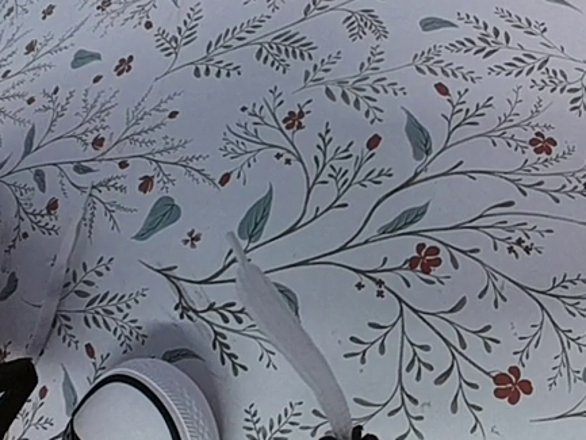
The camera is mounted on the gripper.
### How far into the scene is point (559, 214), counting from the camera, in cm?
20.6 centimetres

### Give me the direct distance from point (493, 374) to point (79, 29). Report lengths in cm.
38.2 centimetres

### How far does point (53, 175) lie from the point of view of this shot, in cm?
29.3 centimetres

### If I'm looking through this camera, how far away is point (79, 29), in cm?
33.3 centimetres

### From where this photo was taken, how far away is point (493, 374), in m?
0.194 metres

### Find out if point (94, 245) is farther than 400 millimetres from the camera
no

